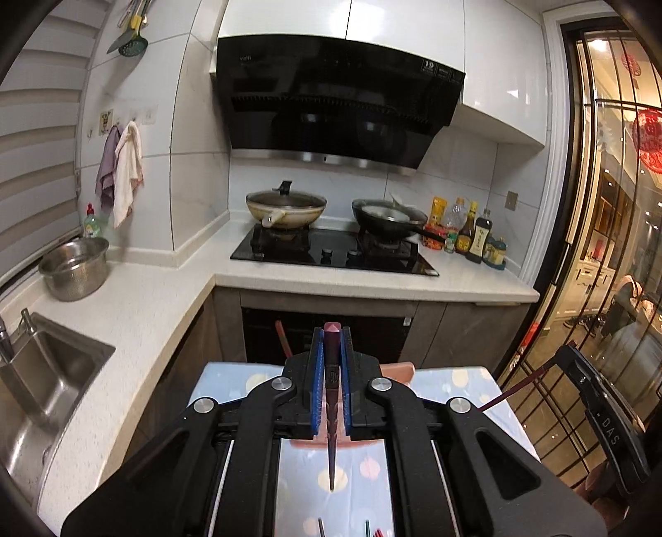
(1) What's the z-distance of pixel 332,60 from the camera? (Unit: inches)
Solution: Relative to the camera, pixel 332,60 sits at a depth of 25.3 inches.
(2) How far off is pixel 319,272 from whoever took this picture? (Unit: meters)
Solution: The distance between the lens and pixel 319,272 is 0.819 meters.
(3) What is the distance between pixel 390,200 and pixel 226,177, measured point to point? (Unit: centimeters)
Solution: Taking depth into account, pixel 390,200 and pixel 226,177 are 83.1 centimeters apart.
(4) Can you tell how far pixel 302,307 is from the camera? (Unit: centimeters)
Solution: Looking through the camera, pixel 302,307 is about 80.0 centimeters away.
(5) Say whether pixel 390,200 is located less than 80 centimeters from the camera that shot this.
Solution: No.
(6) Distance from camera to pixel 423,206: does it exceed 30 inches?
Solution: Yes.
